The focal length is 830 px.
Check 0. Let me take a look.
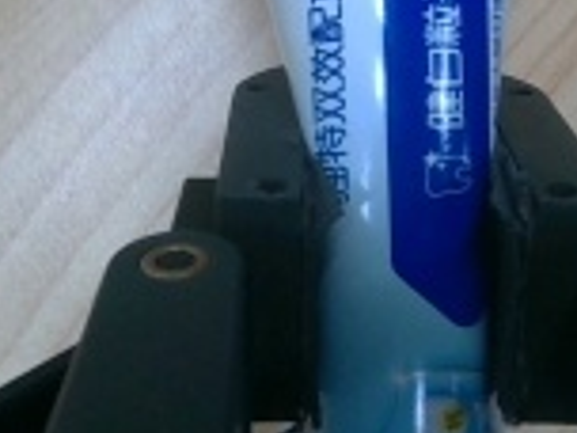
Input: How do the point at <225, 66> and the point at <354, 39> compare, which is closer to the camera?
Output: point at <354, 39>
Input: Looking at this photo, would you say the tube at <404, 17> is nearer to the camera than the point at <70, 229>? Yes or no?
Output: yes
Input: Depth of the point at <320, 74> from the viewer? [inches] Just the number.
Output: 4
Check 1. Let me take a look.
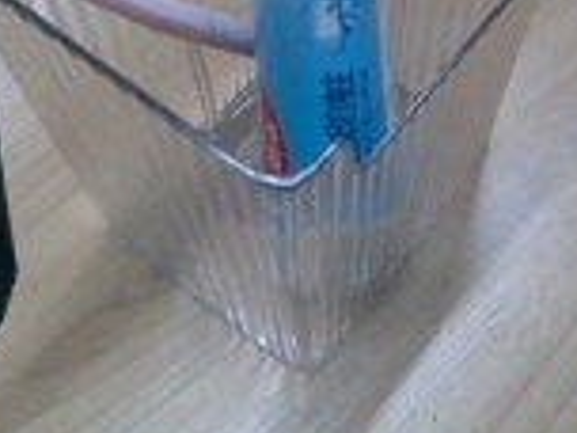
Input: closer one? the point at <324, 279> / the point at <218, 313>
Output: point at <324, 279>
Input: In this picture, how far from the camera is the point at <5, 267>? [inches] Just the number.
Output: 4
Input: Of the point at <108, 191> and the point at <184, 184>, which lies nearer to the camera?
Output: point at <184, 184>
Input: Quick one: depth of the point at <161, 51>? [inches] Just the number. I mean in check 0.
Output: 6
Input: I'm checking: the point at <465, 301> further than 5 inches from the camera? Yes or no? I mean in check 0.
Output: no
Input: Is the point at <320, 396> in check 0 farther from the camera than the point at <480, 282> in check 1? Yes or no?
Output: no
